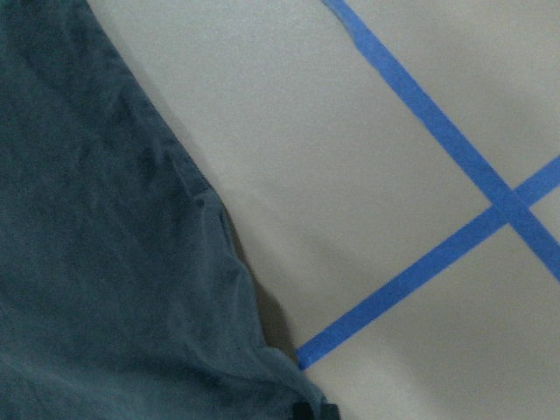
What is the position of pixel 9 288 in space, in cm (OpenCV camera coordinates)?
(-15.1, 4.4, 22.4)

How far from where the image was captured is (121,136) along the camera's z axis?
0.218 meters

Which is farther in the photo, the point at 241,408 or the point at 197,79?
the point at 197,79

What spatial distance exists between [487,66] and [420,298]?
10.9 centimetres

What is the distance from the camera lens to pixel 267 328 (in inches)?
7.89

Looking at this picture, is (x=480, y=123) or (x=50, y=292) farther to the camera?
(x=50, y=292)

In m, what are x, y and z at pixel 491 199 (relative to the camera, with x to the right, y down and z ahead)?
(0.093, -0.004, 0.178)

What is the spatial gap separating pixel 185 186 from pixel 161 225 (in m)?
0.024

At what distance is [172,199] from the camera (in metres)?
0.209

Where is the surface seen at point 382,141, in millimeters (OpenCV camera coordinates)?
(48, -32, 190)

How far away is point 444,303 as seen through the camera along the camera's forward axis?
7.16 inches

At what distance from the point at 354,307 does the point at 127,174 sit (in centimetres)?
13.5

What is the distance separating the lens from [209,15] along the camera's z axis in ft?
0.692

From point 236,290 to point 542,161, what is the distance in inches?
5.80

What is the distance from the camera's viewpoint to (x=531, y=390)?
173 millimetres

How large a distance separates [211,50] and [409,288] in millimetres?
154

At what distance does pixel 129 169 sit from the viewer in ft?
0.706

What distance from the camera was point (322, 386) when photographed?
193 millimetres

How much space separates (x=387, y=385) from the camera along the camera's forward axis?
187 mm

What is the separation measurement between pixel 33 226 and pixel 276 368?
158 millimetres

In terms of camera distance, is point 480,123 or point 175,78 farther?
point 175,78
